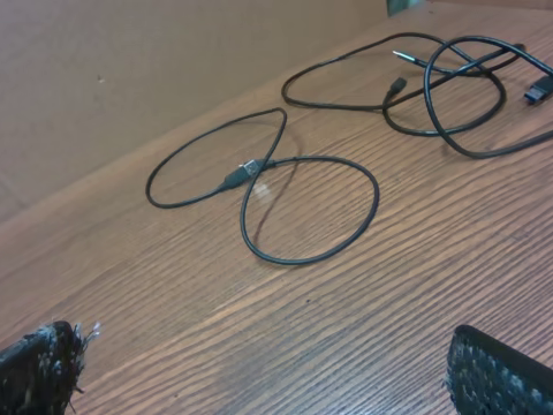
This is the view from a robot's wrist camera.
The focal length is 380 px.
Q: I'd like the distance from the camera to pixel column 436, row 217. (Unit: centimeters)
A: It's roughly 28.9cm from the lens.
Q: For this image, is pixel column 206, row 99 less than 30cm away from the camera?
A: no
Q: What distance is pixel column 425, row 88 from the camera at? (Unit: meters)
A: That's 0.318m.
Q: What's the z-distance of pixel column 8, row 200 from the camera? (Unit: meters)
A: I'd say 0.544m.
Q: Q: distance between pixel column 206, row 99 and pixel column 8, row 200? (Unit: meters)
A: About 0.333m, straight-line.
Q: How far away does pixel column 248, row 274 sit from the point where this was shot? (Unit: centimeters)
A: 30.7cm.
